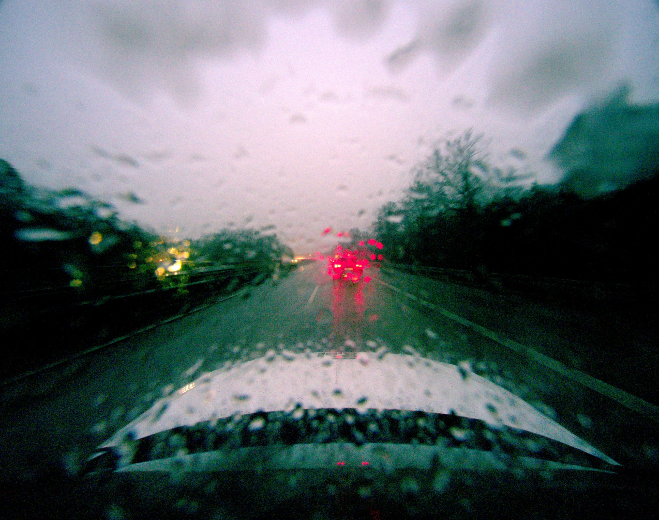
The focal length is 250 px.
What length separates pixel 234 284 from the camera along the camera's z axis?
1359cm

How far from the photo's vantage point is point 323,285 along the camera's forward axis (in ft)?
45.1

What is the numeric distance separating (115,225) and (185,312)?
40.4 metres

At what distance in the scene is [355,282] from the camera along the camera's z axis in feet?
44.9

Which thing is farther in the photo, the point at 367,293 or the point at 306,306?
the point at 367,293

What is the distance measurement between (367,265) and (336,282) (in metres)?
1.97

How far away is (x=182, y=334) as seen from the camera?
204 inches

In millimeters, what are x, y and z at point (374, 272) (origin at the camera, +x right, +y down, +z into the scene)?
(2252, 765, 13741)

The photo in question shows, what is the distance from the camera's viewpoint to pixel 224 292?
38.4 ft

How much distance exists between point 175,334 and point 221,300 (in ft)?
13.9

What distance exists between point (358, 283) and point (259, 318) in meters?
7.98

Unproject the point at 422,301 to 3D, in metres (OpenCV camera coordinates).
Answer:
(3.06, 1.46, 8.55)

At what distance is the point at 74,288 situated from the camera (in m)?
6.29

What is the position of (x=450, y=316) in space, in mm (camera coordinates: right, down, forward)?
(2964, 1463, 6291)

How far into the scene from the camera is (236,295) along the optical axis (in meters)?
10.7

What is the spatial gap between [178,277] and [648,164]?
17.7 metres

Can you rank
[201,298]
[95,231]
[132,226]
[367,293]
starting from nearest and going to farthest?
1. [201,298]
2. [367,293]
3. [95,231]
4. [132,226]

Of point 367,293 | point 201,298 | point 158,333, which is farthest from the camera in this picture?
point 367,293

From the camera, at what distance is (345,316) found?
6422 millimetres

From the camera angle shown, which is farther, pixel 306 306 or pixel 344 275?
pixel 344 275

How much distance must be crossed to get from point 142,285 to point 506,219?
65.2 ft

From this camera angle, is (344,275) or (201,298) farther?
(344,275)

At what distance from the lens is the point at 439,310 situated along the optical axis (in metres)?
6.98
